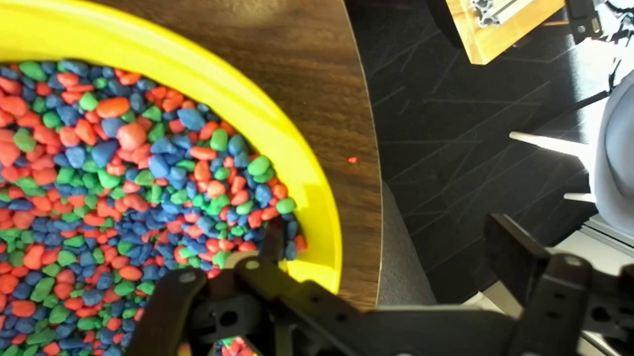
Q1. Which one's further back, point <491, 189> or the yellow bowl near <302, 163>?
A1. point <491, 189>

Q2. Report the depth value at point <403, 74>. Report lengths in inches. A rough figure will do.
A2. 49 in

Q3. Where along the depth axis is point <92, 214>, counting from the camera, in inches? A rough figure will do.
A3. 6 in

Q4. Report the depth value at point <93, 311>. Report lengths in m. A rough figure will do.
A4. 0.17 m

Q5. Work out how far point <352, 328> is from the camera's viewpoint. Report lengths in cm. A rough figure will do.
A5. 8 cm

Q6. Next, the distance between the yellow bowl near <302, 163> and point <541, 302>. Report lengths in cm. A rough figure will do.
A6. 9 cm

